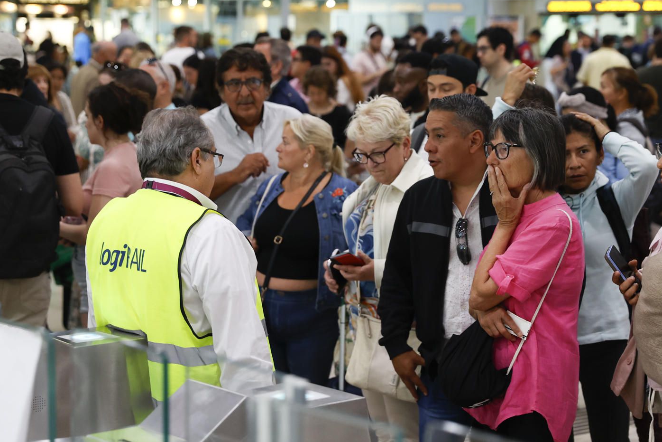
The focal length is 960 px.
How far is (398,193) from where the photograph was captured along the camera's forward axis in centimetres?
325

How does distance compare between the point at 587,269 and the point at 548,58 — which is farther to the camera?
the point at 548,58

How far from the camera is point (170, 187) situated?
2395 millimetres

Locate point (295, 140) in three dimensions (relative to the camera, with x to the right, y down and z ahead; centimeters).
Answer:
(-14, -31, 367)

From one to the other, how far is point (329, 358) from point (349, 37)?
1124 centimetres

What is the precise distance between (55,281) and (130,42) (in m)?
3.29

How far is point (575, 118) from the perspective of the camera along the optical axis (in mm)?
3269

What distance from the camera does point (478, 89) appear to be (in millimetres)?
4569

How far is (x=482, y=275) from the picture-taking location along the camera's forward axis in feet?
8.07

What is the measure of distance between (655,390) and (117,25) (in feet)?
41.3

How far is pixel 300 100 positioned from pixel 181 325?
3.66 m

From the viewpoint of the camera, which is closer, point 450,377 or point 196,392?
point 196,392

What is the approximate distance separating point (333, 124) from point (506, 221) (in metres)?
3.71

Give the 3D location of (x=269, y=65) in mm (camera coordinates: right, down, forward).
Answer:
(-280, -703, 4340)

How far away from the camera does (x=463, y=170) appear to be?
2.80 m

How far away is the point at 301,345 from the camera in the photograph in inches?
142

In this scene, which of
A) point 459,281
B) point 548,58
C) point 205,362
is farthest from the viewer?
point 548,58

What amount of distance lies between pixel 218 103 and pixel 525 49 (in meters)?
6.84

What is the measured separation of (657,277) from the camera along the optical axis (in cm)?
240

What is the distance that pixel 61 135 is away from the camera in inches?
147

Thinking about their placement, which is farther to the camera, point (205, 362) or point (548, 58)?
point (548, 58)

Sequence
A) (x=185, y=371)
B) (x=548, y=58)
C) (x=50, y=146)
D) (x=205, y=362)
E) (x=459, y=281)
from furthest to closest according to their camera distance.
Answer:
(x=548, y=58) > (x=50, y=146) > (x=459, y=281) > (x=205, y=362) > (x=185, y=371)

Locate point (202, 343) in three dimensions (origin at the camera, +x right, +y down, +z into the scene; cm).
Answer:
(-31, 29, 230)
